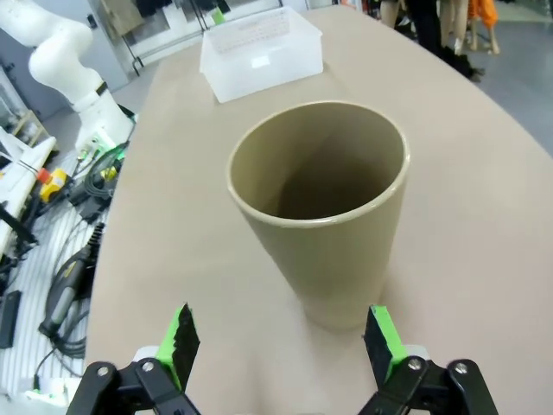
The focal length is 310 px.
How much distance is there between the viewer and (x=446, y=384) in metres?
0.083

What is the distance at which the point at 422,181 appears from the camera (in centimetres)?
31.1

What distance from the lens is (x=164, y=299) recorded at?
300 millimetres

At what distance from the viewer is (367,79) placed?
461 mm

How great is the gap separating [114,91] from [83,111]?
3.201m

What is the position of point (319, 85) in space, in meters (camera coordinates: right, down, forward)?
(0.067, -0.220, 0.483)

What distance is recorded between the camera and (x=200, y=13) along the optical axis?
10.135 feet

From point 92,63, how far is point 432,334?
4090 mm

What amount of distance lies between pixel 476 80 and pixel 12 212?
2.555 meters

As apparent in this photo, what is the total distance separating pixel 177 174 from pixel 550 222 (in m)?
0.467

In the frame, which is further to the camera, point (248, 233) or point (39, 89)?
point (39, 89)

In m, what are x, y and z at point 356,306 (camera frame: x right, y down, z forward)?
(0.051, 0.057, 0.196)

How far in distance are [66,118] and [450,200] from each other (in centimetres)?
438.4

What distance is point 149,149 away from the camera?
49.2cm

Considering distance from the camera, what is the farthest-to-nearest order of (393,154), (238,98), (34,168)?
(34,168) → (238,98) → (393,154)

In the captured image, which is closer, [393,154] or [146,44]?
[393,154]

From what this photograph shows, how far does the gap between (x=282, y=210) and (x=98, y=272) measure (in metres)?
0.277

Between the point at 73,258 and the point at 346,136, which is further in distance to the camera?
the point at 73,258

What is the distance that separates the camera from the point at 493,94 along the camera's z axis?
1583 millimetres

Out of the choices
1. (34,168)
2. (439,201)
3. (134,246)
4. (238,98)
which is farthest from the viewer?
(34,168)

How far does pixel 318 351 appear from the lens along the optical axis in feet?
0.771

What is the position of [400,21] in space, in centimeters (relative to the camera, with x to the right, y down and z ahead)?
(106.7, -173.2, 222.6)

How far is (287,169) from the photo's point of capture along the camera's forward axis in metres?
0.194
